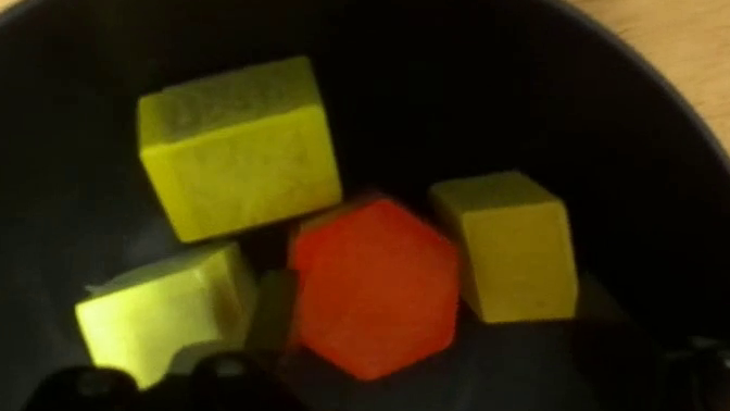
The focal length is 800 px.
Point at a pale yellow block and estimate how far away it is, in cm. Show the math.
Position in the image: (500, 212)
Endpoints: (493, 174), (518, 320)
Size in the image = √((518 − 493)² + (320 − 174)²) = 148 px
Physical size ≈ 3.1 cm
Depth = focal length × physical size ÷ size in the image = 800 × 3.1 ÷ 148 = 16.8 cm
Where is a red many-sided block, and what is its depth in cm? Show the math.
Position in the image: (374, 261)
Endpoints: (368, 200), (386, 374)
Size in the image = √((386 − 368)² + (374 − 200)²) = 175 px
Physical size ≈ 3.6 cm
Depth = focal length × physical size ÷ size in the image = 800 × 3.6 ÷ 175 = 16.5 cm
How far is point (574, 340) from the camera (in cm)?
18.0
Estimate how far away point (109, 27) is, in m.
0.137
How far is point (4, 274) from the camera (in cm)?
17.2
